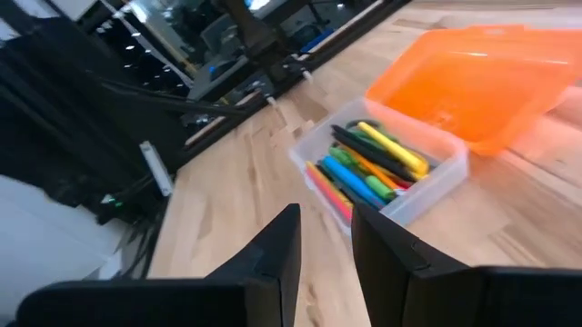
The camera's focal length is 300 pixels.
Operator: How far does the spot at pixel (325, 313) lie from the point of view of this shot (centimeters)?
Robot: 25.7 cm
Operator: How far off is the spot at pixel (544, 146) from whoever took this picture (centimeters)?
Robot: 25.1 cm
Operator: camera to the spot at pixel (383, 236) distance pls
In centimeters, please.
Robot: 7.5 cm
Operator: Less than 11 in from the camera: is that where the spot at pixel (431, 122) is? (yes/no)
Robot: no
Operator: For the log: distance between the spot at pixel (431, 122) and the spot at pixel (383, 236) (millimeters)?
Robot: 312 mm
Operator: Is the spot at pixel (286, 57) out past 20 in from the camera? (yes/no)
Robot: yes
